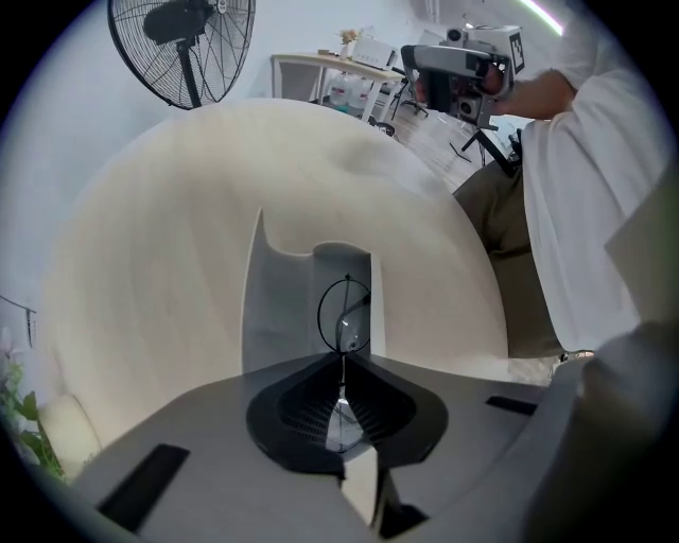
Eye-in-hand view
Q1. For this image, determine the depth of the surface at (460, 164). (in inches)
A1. 68.3 inches or so.

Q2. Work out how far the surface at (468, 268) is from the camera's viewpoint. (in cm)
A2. It's about 18.3 centimetres away.

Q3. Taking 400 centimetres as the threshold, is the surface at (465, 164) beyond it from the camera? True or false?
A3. False.

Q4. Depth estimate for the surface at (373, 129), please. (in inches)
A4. 9.6 inches from the camera.

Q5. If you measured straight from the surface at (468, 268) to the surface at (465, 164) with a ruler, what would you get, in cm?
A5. ~289.8 centimetres

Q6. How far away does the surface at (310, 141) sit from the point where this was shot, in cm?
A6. Close to 19.7 centimetres.

